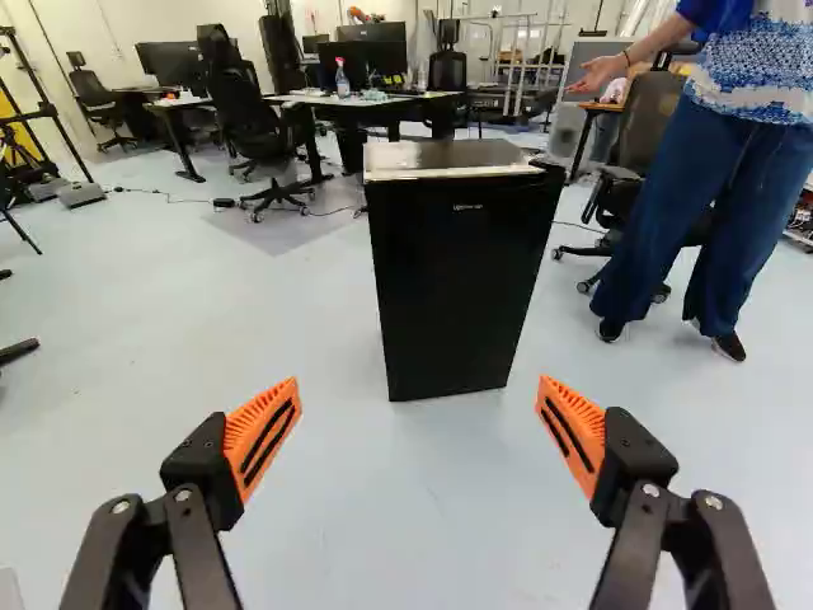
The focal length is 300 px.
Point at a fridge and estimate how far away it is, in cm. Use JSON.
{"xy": [464, 286], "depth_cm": 84.0}
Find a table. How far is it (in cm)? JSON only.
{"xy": [438, 95], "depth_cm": 220.8}
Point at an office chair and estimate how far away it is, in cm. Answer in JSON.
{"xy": [635, 153], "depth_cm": 146.5}
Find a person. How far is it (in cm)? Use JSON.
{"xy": [712, 191], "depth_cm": 94.8}
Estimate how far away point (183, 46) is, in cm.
251.7
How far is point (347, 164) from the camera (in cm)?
358.8
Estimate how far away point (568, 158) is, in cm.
335.9
